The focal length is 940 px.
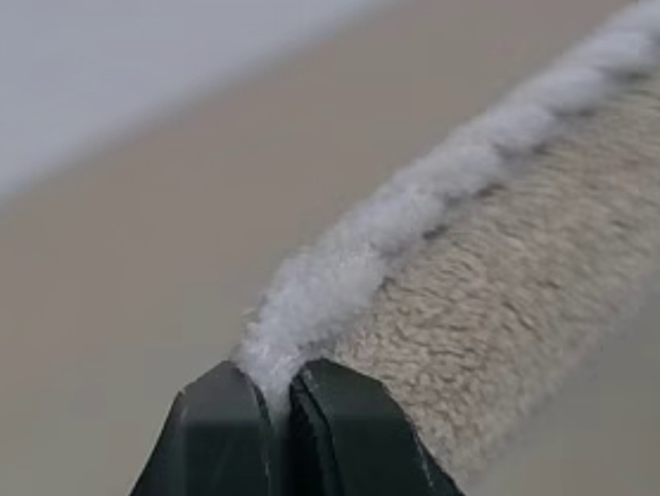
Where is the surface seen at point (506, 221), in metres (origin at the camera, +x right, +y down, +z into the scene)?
(0.021, -0.003, 0.118)

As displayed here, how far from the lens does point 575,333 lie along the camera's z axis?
115 mm

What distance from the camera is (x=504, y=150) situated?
12.3 cm

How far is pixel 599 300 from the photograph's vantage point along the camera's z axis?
4.62 inches

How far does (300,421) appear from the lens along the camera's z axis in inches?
3.27

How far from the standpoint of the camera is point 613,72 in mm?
131

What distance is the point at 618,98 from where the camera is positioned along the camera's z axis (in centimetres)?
13.0

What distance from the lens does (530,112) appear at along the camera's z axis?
12.6 centimetres

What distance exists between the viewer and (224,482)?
0.07 m

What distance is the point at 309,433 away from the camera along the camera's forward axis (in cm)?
7.8
